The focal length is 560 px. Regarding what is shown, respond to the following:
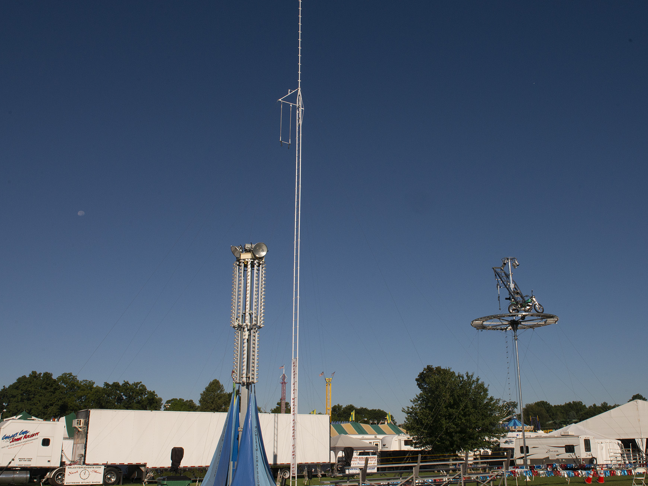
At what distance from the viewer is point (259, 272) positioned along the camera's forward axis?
60.8ft

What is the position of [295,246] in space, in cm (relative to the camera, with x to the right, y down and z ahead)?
(-111, 17, 2287)

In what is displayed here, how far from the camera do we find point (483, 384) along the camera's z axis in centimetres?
3848

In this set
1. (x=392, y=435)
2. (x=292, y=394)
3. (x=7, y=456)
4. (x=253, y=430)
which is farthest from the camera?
(x=392, y=435)

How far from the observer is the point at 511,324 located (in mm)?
41291

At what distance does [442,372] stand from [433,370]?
31900 mm

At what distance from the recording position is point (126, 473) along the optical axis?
30.0 m

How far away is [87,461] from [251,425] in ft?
52.9

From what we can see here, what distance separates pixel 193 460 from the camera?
30534mm

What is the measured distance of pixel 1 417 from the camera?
66.2 m

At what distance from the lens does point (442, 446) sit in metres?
36.6

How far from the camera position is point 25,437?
93.4 ft

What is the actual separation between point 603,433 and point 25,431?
46862 mm

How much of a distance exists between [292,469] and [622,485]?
16.4m

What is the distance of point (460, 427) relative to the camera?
1441 inches

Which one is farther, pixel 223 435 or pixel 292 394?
pixel 292 394

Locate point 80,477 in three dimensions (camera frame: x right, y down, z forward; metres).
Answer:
(-11.52, 11.20, 27.57)

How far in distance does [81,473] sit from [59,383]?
56422 millimetres

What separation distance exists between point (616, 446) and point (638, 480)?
15.4 m

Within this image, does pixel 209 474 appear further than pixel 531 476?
No

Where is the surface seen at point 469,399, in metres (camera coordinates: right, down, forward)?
(10.01, 10.78, 37.63)

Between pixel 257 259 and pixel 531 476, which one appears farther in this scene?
pixel 531 476

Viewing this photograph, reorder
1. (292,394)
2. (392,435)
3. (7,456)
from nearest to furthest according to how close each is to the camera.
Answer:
(292,394) < (7,456) < (392,435)
